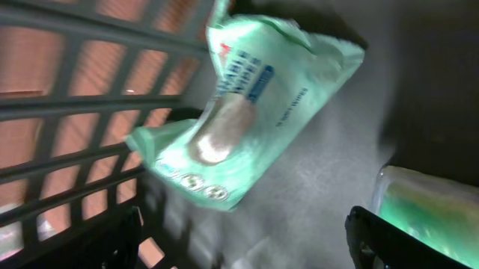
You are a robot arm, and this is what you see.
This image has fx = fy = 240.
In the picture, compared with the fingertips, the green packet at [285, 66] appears higher.
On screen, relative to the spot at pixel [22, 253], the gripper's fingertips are higher.
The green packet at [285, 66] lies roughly 6.8 centimetres from the fingertips.
